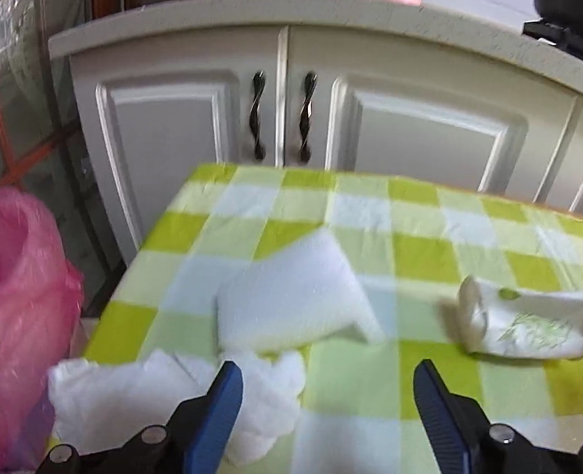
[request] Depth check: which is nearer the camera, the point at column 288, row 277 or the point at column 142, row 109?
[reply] The point at column 288, row 277.
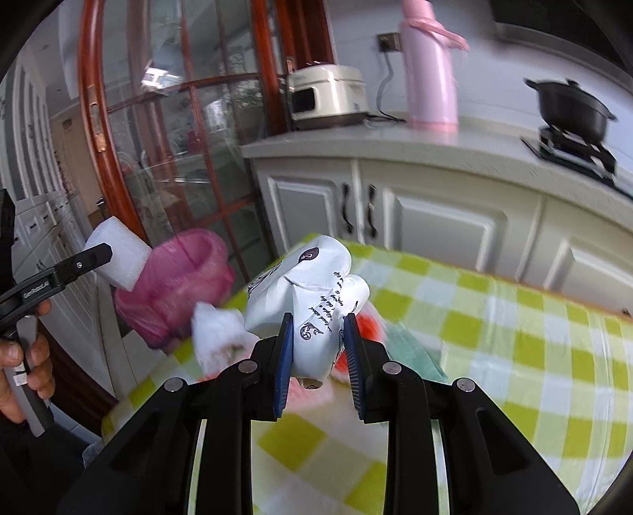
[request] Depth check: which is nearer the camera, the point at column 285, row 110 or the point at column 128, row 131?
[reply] The point at column 128, row 131.
